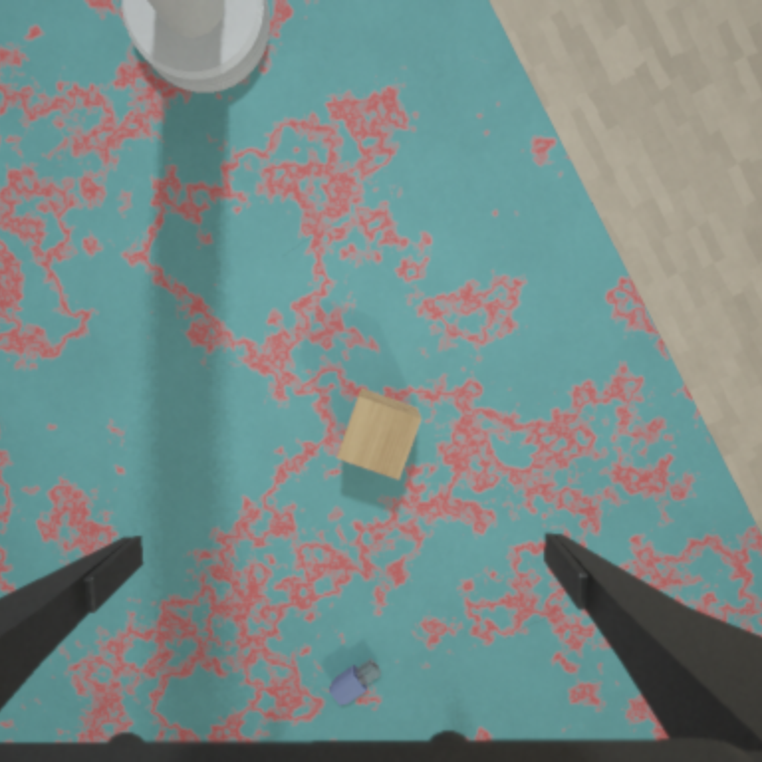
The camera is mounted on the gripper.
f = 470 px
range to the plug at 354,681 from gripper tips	0.285 m
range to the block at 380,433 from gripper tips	0.173 m
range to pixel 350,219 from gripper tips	0.254 m
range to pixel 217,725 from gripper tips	0.350 m
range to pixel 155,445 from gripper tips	0.267 m
